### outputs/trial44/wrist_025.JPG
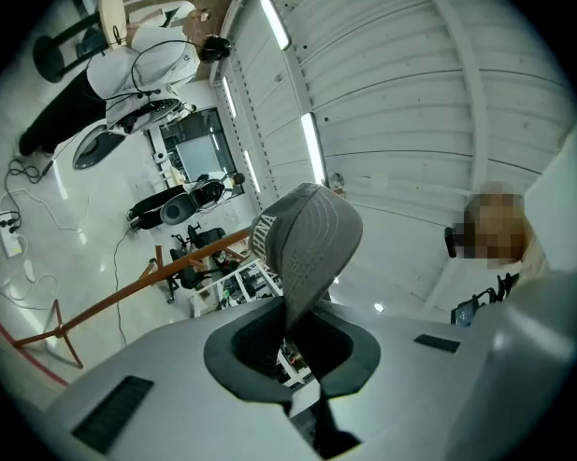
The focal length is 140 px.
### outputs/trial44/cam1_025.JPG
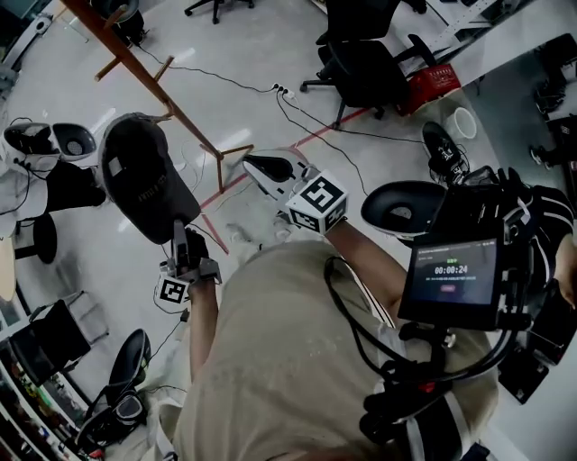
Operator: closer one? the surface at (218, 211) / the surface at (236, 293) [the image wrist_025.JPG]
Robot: The surface at (236, 293)
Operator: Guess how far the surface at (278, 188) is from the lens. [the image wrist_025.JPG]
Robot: 3.68 m
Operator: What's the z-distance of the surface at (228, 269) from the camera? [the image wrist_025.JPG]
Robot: 5.08 m
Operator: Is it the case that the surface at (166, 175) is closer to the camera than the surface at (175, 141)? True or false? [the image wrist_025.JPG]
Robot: True
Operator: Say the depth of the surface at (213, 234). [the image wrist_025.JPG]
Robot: 3.48 m
